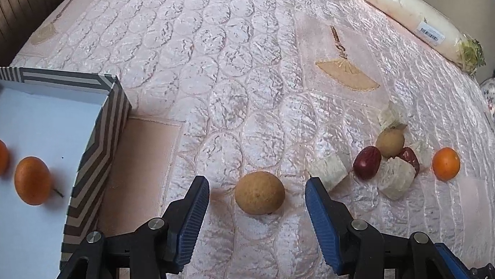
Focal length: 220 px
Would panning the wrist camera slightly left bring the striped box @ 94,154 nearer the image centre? Yes.
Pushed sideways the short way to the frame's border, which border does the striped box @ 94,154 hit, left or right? Left.
